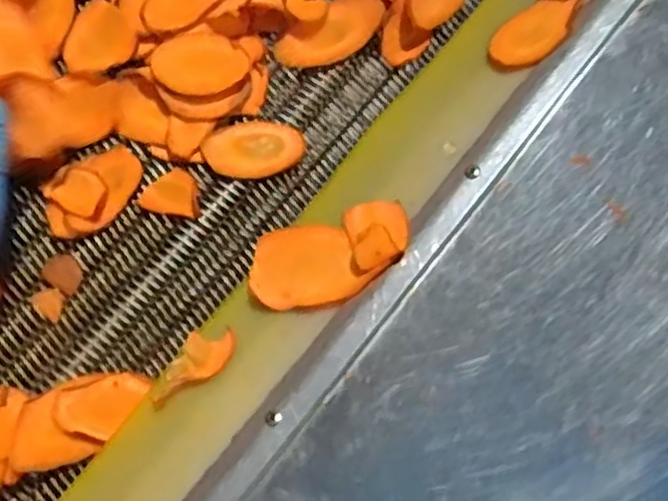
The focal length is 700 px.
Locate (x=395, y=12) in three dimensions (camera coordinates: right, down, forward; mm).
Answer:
(38, -148, 425)

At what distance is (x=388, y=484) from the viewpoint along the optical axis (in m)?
0.35

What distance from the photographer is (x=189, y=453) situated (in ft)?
1.18

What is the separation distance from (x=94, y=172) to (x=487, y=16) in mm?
255

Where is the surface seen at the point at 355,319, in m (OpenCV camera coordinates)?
(0.010, 0.033, 0.359)

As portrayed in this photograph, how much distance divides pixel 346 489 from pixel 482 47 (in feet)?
0.84

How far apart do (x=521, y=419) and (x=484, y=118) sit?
6.23 inches

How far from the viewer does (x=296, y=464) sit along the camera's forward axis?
347 millimetres

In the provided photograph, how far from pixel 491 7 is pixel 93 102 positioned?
24.9 centimetres

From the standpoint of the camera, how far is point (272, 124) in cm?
42.5

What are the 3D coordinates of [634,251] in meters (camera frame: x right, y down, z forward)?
(0.156, -0.001, 0.375)

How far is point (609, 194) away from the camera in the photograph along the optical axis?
37.7 cm

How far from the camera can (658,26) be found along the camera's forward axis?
392mm

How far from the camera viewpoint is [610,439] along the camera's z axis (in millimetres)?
359

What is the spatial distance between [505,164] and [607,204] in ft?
0.19

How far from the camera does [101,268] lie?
0.41m

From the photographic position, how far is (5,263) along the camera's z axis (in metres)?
0.40

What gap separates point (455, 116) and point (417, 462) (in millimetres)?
185
